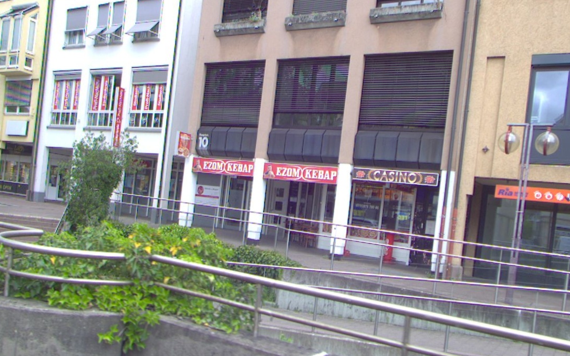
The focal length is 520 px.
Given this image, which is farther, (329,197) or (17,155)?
(17,155)

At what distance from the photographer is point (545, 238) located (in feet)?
51.2

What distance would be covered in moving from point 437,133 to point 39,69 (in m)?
24.0

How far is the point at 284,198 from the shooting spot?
77.9 feet

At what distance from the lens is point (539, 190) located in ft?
44.8

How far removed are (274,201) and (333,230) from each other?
25.5ft

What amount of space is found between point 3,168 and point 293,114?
25.8m

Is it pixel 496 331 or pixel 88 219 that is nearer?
pixel 496 331

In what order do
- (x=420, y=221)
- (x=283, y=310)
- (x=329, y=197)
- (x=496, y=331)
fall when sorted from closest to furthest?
(x=496, y=331) < (x=283, y=310) < (x=420, y=221) < (x=329, y=197)

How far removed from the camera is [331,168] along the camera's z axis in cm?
1682

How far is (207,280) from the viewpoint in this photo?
3.82 metres

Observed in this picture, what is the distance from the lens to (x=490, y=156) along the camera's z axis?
14.4 meters

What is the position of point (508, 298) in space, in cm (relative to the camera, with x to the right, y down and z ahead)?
(517, 268, 1170)

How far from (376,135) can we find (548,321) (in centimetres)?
771

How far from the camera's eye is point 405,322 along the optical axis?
11735mm

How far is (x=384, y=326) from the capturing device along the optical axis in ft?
38.4

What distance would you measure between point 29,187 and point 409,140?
2260 cm

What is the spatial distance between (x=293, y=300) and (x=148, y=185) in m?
17.6

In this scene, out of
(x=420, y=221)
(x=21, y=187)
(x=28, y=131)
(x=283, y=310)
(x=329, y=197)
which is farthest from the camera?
(x=21, y=187)

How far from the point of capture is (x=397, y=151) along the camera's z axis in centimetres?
1576

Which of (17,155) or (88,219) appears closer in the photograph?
(88,219)

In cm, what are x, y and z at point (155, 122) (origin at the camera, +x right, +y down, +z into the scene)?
(-619, -254, 2520)

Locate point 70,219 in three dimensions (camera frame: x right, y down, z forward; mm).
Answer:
(-8359, 1587, 20296)
